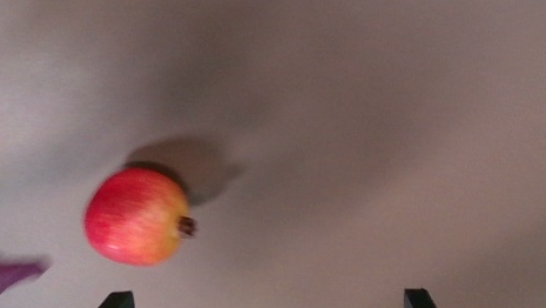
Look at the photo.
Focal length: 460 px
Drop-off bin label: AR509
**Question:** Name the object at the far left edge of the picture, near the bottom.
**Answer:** A blurry purple pointed object

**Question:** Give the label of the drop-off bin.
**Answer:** The drop-off bin's label is AR509.

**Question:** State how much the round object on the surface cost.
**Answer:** I can't tell its price from the photo.

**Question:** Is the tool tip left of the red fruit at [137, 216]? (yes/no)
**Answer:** No.

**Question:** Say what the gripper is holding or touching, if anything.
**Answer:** Nothing

